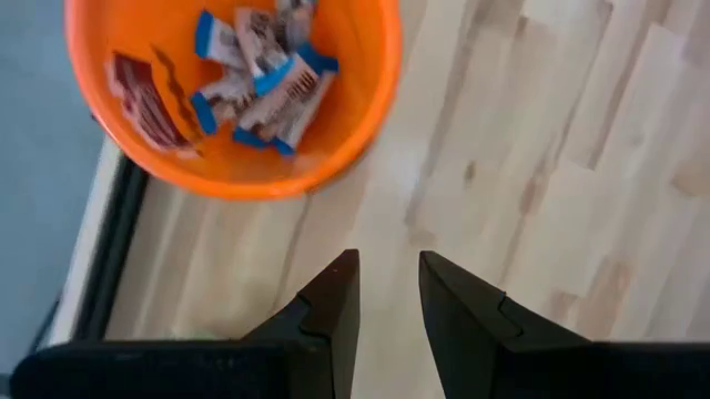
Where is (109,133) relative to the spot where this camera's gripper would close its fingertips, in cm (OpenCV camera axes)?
(-13.7, -5.5, 7.2)

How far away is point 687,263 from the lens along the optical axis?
0.392 m

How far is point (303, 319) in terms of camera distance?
6.4cm

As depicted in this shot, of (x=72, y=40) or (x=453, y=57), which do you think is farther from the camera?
(x=453, y=57)

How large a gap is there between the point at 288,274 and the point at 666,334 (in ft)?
1.389

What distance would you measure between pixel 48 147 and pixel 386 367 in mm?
1008

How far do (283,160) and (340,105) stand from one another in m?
0.062

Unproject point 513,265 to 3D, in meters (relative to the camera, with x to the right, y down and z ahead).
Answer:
(0.158, 0.064, 0.366)

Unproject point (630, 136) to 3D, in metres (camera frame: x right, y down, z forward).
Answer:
(0.280, -0.068, 0.366)

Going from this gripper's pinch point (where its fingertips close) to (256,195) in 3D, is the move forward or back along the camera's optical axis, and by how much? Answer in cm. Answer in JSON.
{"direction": "forward", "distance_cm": 8.4}

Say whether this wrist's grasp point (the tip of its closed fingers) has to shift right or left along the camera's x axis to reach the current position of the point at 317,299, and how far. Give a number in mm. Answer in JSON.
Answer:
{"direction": "left", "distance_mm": 18}

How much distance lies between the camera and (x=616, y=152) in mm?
366

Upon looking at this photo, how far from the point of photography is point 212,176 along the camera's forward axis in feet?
0.654

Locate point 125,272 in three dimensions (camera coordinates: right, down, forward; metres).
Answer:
(-0.208, 0.062, 0.318)

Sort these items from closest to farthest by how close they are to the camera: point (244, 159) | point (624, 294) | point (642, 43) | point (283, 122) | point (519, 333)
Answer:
1. point (519, 333)
2. point (244, 159)
3. point (283, 122)
4. point (642, 43)
5. point (624, 294)

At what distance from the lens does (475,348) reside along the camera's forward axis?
6.8 cm

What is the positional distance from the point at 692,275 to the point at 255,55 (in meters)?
0.502

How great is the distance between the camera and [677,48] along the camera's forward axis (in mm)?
360

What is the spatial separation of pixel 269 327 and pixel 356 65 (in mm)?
225

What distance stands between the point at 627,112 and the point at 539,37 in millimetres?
122

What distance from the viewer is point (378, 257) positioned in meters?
0.347

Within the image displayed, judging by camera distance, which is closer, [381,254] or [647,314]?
[381,254]

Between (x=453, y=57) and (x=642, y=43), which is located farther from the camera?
(x=642, y=43)

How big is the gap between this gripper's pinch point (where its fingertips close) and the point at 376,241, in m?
0.236

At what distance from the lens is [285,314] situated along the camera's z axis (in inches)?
2.61

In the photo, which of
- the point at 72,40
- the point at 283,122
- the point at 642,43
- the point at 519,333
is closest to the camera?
the point at 519,333

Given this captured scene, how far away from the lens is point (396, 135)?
33.5 cm
